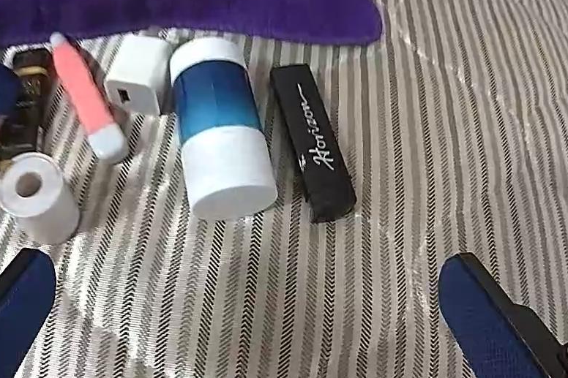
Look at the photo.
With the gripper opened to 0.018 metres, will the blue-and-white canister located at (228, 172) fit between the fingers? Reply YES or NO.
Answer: NO
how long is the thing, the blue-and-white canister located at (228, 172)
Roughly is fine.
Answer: 0.08 metres
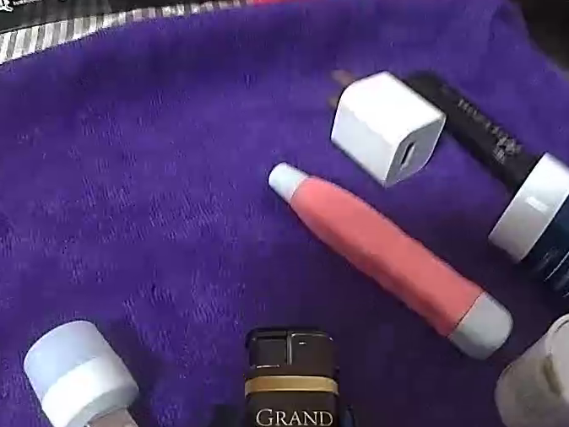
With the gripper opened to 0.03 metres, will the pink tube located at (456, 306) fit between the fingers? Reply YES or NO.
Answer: YES
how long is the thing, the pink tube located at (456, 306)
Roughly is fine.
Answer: 0.09 metres
